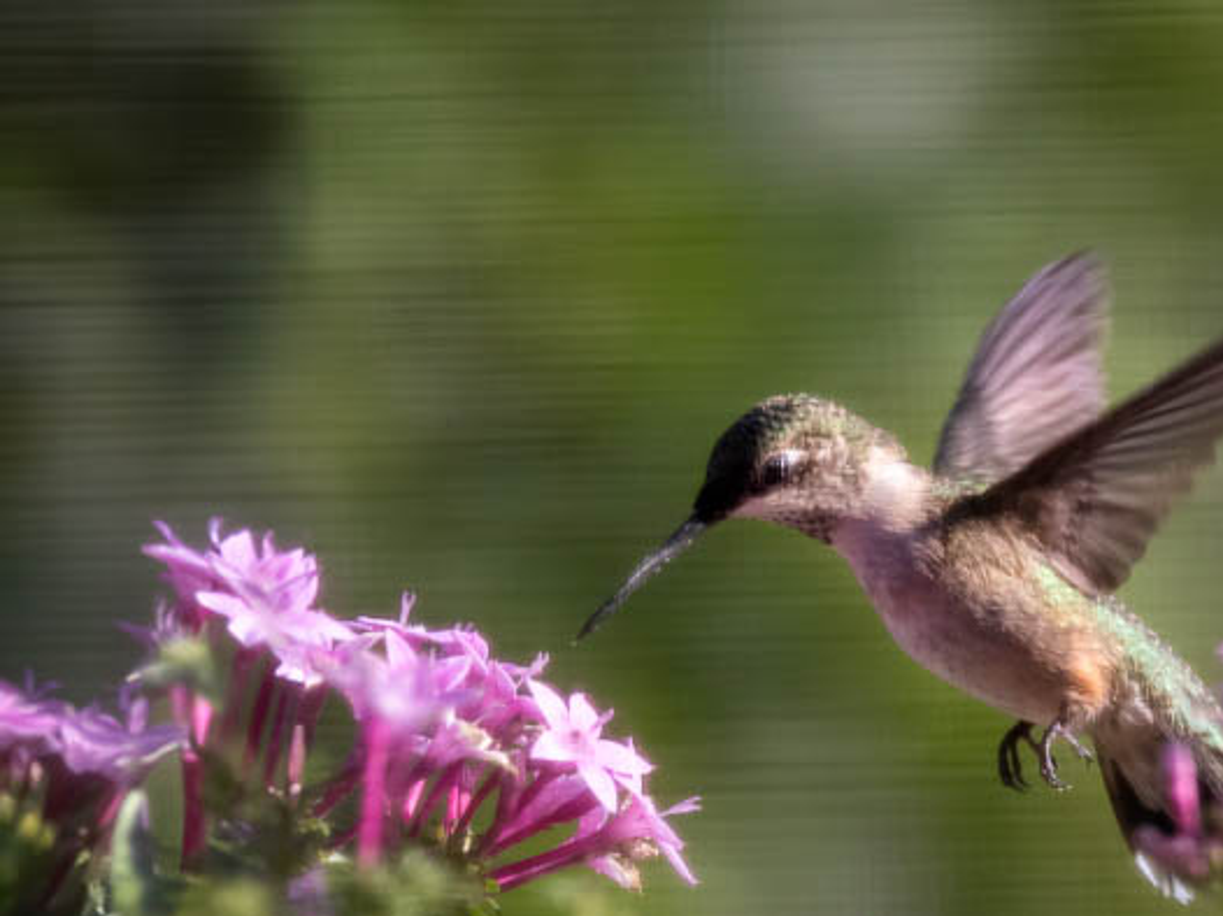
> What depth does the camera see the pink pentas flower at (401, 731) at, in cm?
About 31.7 centimetres.
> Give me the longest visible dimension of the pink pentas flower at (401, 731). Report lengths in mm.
About 58 millimetres.
